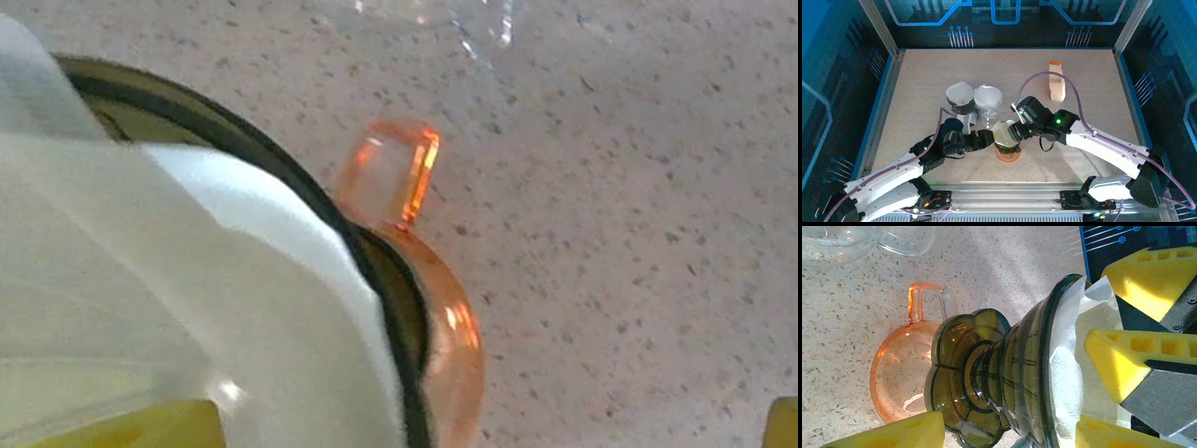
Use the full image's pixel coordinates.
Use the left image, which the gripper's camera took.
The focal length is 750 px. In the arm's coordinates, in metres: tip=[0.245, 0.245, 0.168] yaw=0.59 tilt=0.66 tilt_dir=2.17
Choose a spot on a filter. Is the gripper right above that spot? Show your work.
Filter: at (115, 323)
Going straight down, the gripper lands at: (497, 358)
Gap right in the picture: about -0.066 m
Gap up in the picture: about 0.014 m
Picture right, in the arm's axes = (cos(yaw), sin(yaw)) = (cos(0.59), sin(0.59)) = (0.831, 0.556)
Picture up, in the arm's axes = (-sin(yaw), cos(yaw)) = (-0.556, 0.831)
Move = gap right * picture right + gap up * picture up = -0.066 * (0.831, 0.556) + 0.014 * (-0.556, 0.831) = (-0.063, -0.025) m
Goal = tip + move = (0.245, 0.245) + (-0.063, -0.025) = (0.182, 0.220) m
Distance to move = sqrt((-0.063)^2 + (-0.025)^2) = 0.068 m
Lined up (within 0.02 m)? 0.068 >= 0.02, so no
